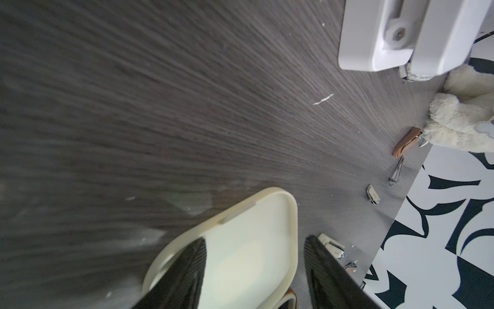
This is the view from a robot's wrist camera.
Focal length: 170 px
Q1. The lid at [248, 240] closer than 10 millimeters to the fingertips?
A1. No.

